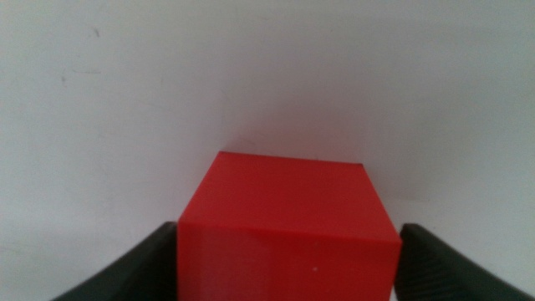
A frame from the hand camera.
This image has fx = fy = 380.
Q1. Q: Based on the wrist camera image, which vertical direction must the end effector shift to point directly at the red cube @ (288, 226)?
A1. up

